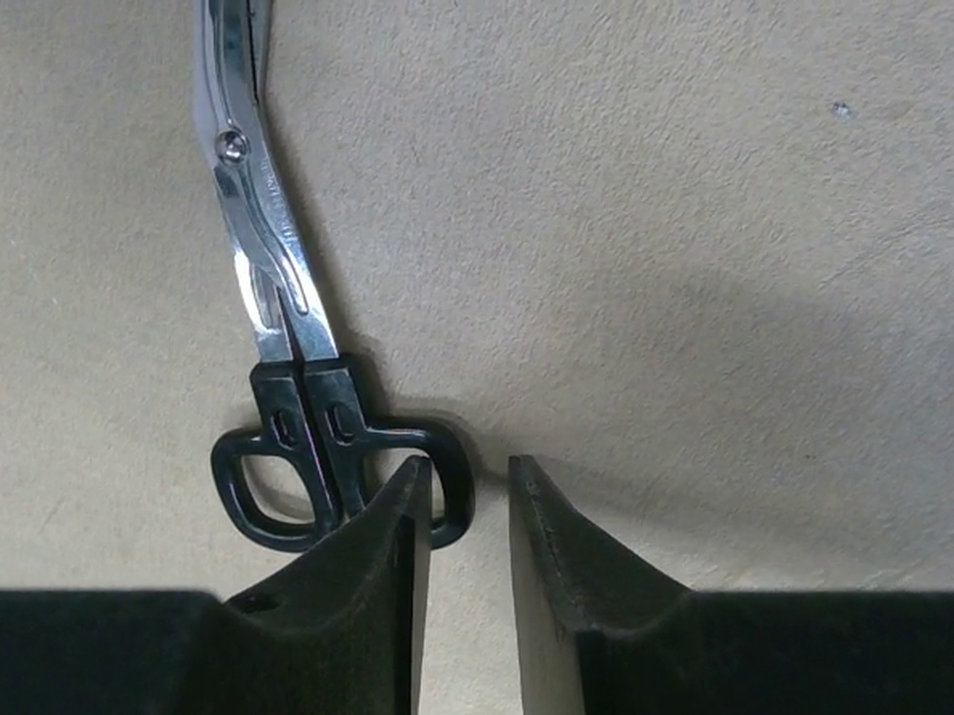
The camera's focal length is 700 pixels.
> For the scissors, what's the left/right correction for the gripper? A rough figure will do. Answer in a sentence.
The left/right gap between the gripper fingers and the scissors measures 3 centimetres to the left.
